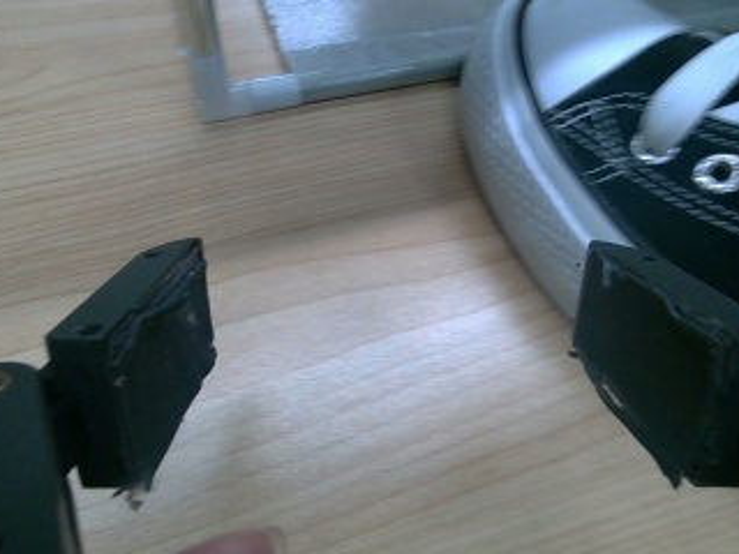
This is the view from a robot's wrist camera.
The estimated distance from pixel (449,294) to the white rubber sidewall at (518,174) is 0.040 m.
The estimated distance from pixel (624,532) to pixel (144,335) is 0.120 m.
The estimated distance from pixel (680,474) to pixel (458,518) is 0.058 m.
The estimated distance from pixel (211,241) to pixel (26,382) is 0.088 m.
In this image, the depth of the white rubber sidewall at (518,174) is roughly 0.142 m.
